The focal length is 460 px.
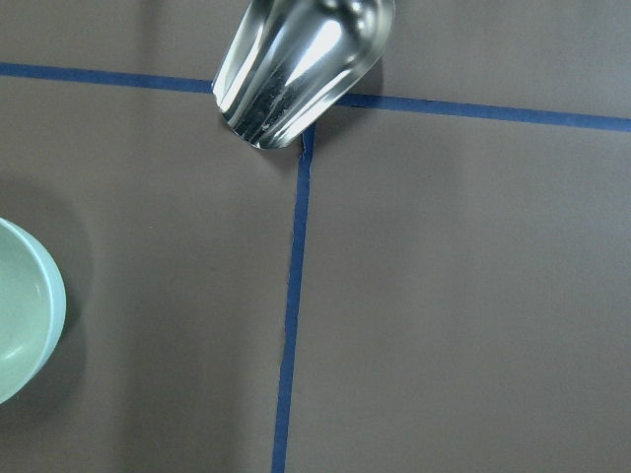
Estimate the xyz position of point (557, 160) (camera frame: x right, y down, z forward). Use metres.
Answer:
(0.186, -0.058, 0.352)

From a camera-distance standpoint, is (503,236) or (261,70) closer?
(261,70)

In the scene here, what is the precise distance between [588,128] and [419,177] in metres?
0.137

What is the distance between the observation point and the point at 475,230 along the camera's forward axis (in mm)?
351

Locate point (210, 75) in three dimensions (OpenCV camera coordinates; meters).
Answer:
(-0.082, -0.123, 0.350)

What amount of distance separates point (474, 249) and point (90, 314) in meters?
0.299

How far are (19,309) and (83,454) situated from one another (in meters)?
0.120

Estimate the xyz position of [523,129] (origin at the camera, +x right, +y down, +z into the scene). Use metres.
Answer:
(0.159, -0.081, 0.352)

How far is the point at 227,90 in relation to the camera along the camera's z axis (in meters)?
0.337

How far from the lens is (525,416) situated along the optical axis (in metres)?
0.350

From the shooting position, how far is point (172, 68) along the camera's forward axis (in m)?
0.350

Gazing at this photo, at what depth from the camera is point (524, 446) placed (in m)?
0.349

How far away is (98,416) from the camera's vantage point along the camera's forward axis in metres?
0.347

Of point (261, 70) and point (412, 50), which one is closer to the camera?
point (261, 70)

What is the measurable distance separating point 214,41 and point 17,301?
0.807 ft

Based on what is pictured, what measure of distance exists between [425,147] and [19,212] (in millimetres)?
315

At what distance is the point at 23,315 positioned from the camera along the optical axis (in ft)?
1.116

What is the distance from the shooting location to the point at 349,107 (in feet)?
1.150

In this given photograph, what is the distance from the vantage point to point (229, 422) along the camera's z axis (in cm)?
34.8

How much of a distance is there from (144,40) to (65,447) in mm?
318
